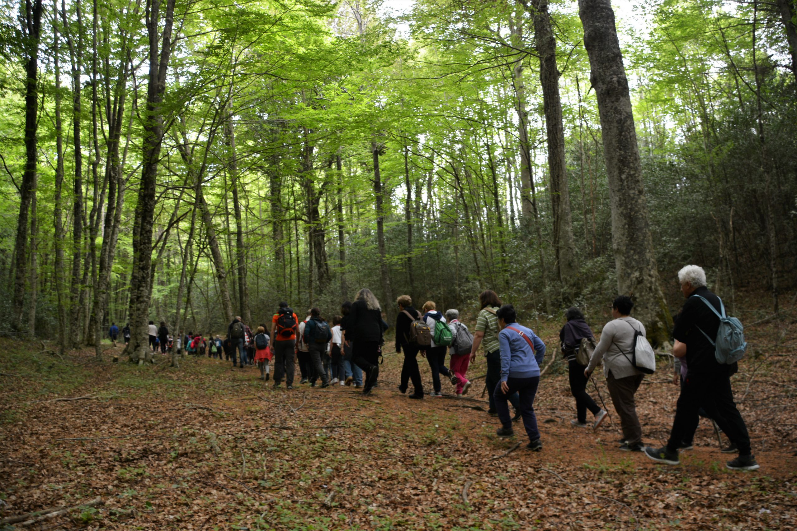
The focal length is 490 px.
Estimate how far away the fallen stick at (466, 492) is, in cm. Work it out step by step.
Opposite edges: (469, 480), (465, 504)
Physical size ≈ 22.8 cm
Size in the image = √((469 - 465)² + (504 - 480)²) = 24 px
Distance = focal length · physical size / size in the image = 490 · 22.8 / 24 = 465.5 cm
